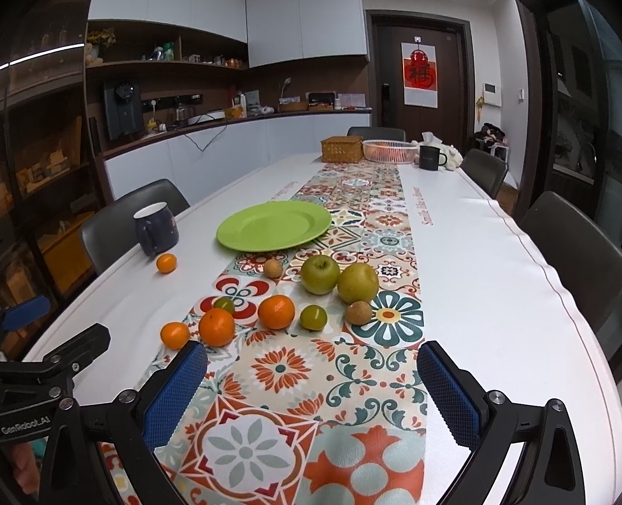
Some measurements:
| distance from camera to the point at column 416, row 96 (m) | 1.95 |
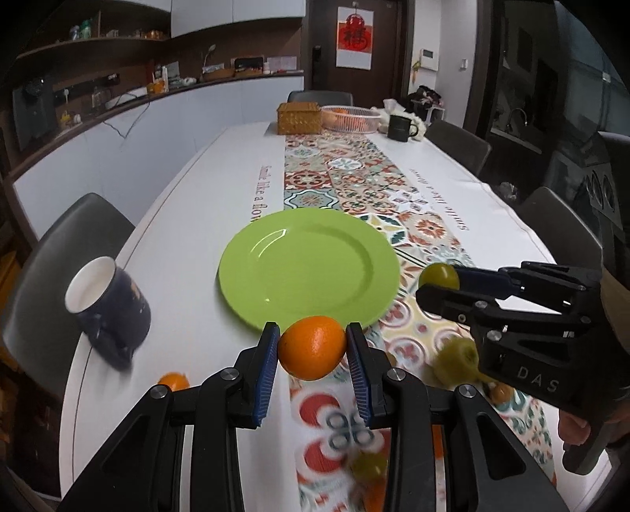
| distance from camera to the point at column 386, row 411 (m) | 0.06 |
